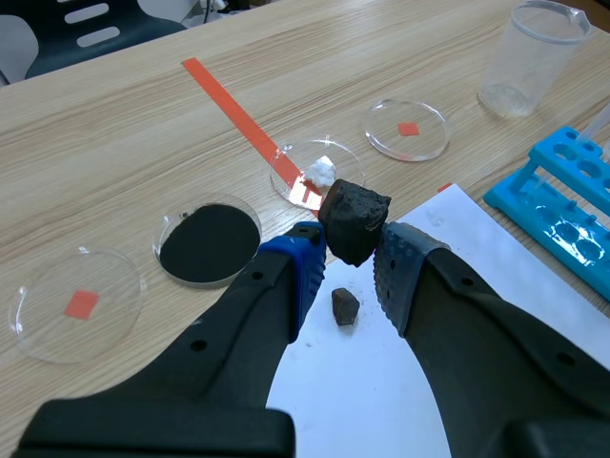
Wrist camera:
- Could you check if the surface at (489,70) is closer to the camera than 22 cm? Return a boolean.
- False
